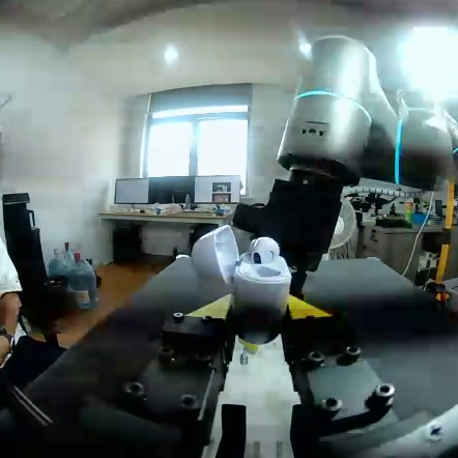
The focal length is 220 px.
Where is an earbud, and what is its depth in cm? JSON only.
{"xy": [264, 250], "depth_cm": 10.4}
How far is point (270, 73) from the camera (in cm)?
244.0
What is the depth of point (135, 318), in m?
0.310
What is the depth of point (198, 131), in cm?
290.8
